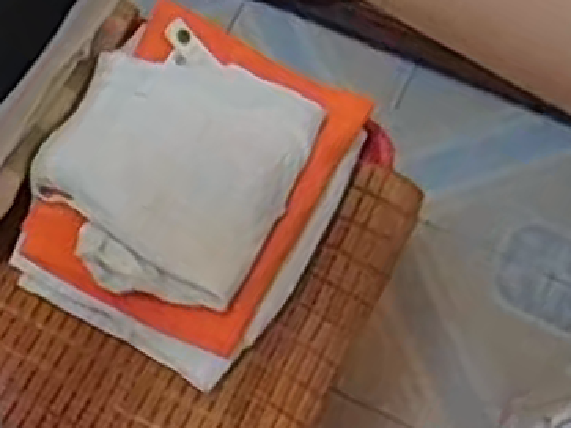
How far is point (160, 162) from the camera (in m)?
0.921
